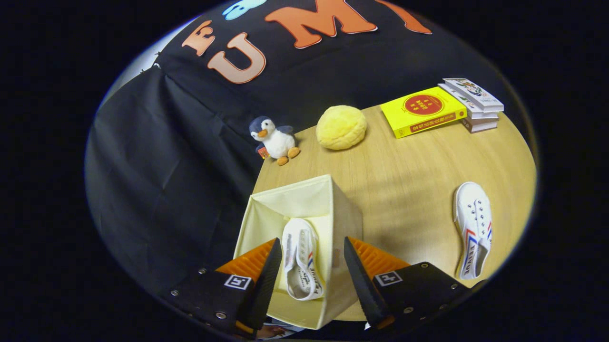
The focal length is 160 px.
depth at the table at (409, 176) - 31.2 centimeters
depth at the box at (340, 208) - 20.9 centimeters
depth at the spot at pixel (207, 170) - 77.3 centimeters
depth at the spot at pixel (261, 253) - 11.4 centimeters
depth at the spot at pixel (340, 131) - 40.0 centimeters
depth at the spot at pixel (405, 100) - 38.2 centimeters
